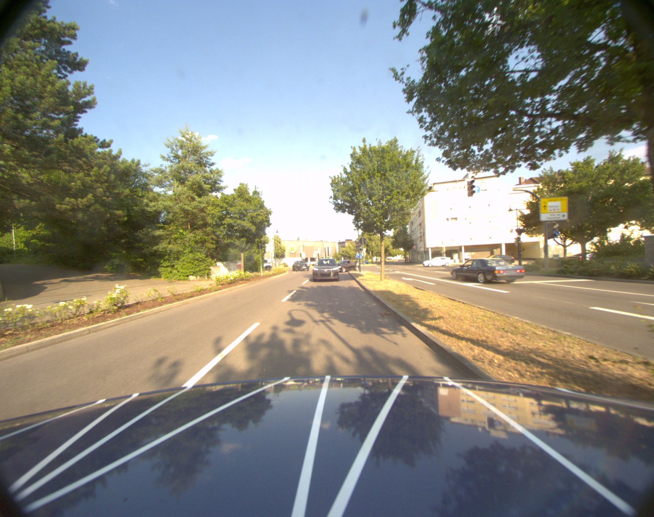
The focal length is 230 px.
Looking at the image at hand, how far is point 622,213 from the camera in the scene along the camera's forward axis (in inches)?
628

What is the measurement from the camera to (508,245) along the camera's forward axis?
151ft

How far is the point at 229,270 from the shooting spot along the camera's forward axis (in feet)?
66.0

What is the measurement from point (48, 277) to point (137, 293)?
9371 millimetres

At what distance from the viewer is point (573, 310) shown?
21.6ft

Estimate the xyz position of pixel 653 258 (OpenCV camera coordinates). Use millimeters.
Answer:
(17456, -158, 12314)

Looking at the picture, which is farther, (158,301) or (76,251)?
(76,251)

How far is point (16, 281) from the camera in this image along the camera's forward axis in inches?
513

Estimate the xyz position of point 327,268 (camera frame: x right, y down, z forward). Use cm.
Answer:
(-2, 50, 1548)

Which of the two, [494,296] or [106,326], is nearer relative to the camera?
[106,326]

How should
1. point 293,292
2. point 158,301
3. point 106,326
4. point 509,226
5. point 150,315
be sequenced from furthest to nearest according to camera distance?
point 509,226 → point 293,292 → point 158,301 → point 150,315 → point 106,326

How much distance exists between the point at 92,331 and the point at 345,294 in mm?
8463

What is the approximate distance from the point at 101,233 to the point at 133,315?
15.9 meters

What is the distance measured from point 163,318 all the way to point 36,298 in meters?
8.59

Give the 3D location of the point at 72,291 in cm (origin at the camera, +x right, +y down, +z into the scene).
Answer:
(-1309, 156, 1174)

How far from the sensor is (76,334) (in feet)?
17.1

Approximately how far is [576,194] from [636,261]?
19.8 feet

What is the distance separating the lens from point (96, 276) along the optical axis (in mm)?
16676

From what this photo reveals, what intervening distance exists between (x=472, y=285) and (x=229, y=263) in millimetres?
18276

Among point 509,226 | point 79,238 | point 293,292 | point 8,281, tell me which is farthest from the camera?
point 509,226

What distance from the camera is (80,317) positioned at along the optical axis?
6.08m

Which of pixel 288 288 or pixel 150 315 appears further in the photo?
pixel 288 288

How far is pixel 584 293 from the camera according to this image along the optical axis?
9180 mm
